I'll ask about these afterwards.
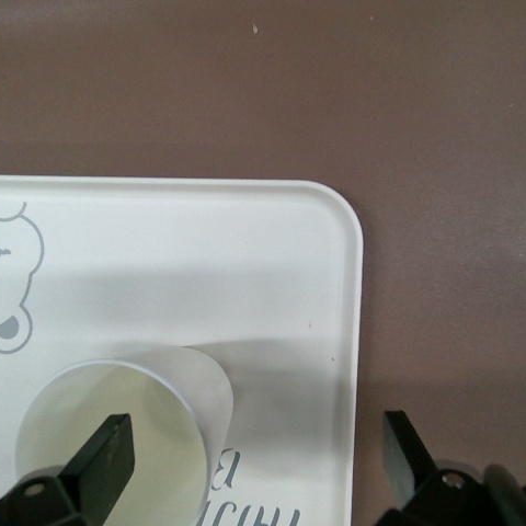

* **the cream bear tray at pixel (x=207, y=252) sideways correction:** left 0.03 metres
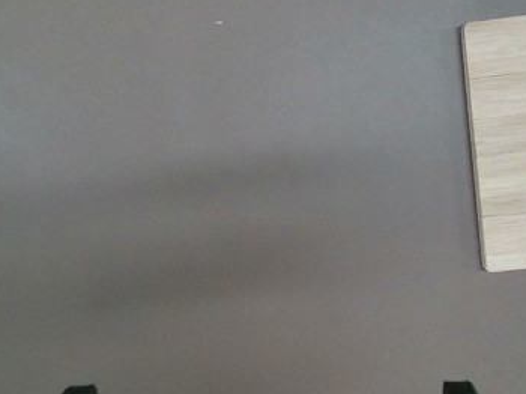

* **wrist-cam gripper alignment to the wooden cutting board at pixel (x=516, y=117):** right 0.21 metres, up 0.07 metres
